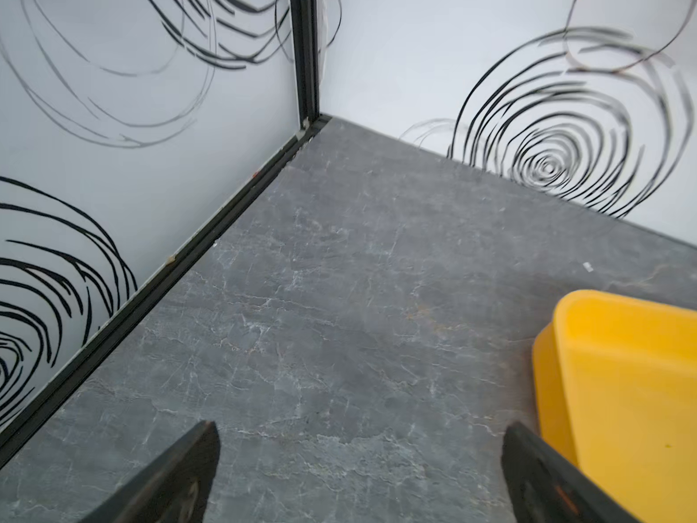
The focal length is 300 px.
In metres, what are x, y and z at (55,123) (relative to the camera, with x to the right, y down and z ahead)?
(-0.243, -0.107, 0.259)

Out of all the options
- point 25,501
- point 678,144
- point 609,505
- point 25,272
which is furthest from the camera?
point 678,144

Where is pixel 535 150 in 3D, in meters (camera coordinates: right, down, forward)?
(0.307, -0.169, 0.475)

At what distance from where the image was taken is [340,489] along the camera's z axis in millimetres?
243

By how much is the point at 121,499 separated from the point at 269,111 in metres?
0.52

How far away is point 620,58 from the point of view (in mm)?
365

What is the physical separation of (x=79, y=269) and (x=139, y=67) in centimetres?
19.9

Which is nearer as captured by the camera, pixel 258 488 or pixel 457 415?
pixel 258 488

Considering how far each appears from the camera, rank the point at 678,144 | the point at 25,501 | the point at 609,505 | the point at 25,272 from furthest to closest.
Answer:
1. the point at 678,144
2. the point at 25,272
3. the point at 25,501
4. the point at 609,505

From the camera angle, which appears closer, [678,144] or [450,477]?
[450,477]

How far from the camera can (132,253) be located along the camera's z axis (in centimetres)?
36.3

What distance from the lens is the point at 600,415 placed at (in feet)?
0.91

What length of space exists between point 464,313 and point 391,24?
1.376 ft

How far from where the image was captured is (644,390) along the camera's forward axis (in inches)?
11.54

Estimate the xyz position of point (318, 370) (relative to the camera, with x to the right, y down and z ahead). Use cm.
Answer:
(-2.9, 10.1, 29.6)

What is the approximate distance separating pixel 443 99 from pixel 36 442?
615mm

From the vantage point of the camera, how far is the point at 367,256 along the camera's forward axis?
376mm

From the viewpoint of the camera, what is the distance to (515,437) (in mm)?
85

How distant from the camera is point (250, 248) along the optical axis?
1.222 ft

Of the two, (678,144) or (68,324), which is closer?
(68,324)

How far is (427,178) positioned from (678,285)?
36.4 centimetres

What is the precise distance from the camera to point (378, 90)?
1.722 ft

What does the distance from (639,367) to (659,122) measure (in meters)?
0.31
